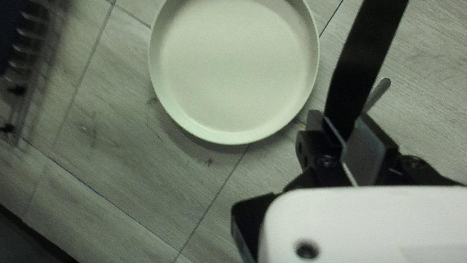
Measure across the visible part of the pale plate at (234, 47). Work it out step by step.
Actual size ≈ 25.2 cm
Edge pixels: (150, 72), (316, 72)
Size in the image = 316 − 150 = 166 px
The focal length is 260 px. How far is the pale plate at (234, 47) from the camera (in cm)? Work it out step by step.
Depth = focal length × actual size / size in the image = 260 × 25.2 / 166 = 39.5 cm
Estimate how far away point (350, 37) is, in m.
0.128
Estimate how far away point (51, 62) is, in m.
0.475
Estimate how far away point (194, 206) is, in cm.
46.1
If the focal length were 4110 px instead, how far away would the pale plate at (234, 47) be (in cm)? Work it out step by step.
Depth = focal length × actual size / size in the image = 4110 × 25.2 / 166 = 623.9 cm
